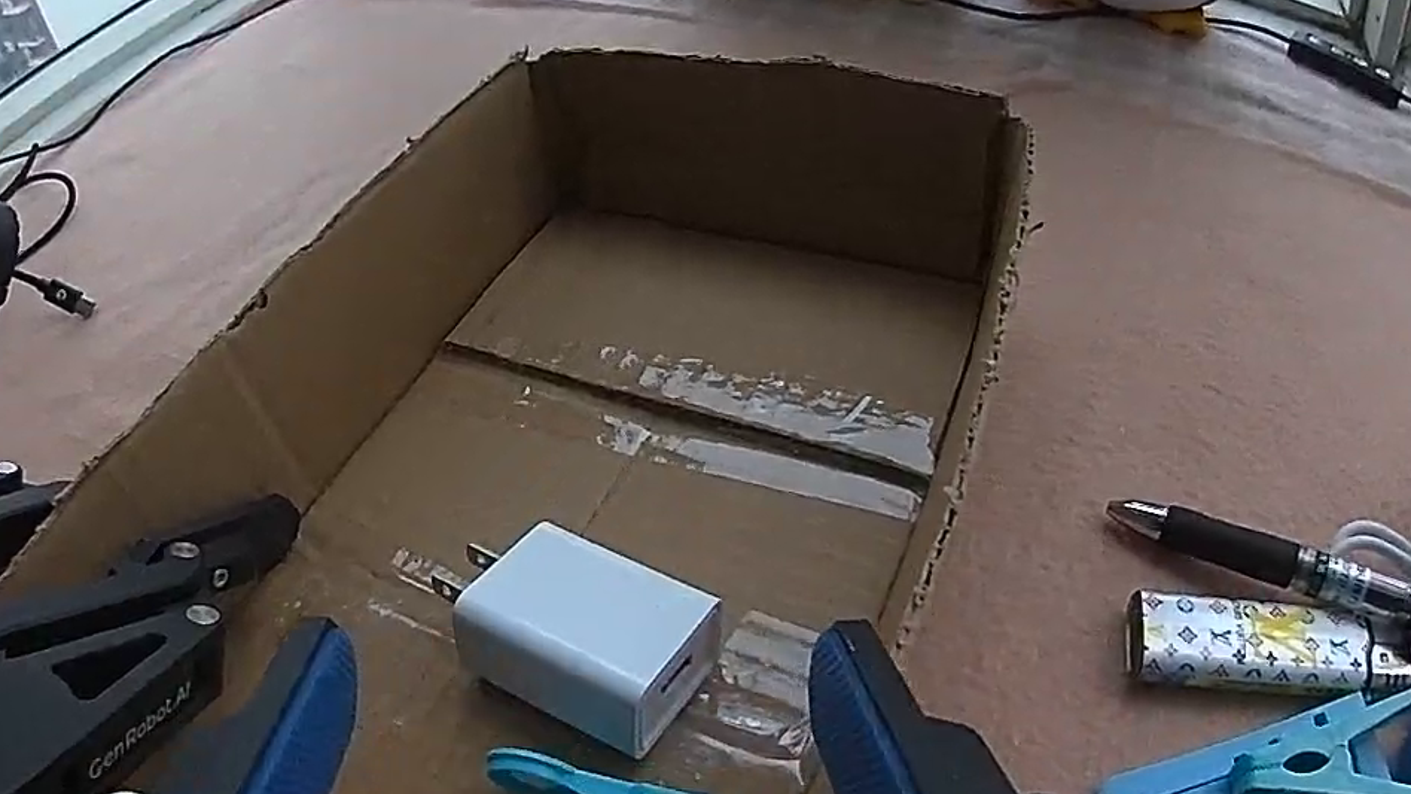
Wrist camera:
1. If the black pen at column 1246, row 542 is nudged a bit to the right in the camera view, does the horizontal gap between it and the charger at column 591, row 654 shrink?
no
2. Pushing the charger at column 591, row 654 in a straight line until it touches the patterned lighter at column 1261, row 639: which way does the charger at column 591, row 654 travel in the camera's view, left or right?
right
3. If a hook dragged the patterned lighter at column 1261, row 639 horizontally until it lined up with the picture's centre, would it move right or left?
left
